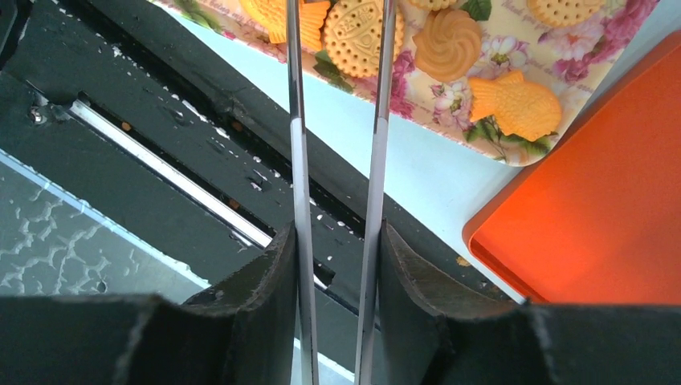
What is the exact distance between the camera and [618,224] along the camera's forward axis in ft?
0.884

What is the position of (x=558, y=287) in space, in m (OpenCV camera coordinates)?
(0.185, 0.082, 0.295)

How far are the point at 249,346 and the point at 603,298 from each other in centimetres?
34.8

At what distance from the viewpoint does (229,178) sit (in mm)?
259

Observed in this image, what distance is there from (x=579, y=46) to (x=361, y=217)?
0.186 metres

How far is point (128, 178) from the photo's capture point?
0.842ft

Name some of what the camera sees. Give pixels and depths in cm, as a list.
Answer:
- black rail [161,160]: 25.4 cm

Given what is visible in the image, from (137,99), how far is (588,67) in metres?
0.297

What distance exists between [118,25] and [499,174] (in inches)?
11.19

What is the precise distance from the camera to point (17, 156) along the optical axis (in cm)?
25.0

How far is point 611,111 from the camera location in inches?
9.17

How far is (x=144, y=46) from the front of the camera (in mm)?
231

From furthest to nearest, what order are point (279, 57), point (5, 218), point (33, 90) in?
point (5, 218) → point (33, 90) → point (279, 57)

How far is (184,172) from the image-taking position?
0.261 meters

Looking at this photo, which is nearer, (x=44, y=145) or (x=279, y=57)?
(x=279, y=57)

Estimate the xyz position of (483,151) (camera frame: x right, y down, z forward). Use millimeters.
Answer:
(94, -28, 231)

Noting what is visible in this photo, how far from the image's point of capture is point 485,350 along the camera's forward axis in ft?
0.149
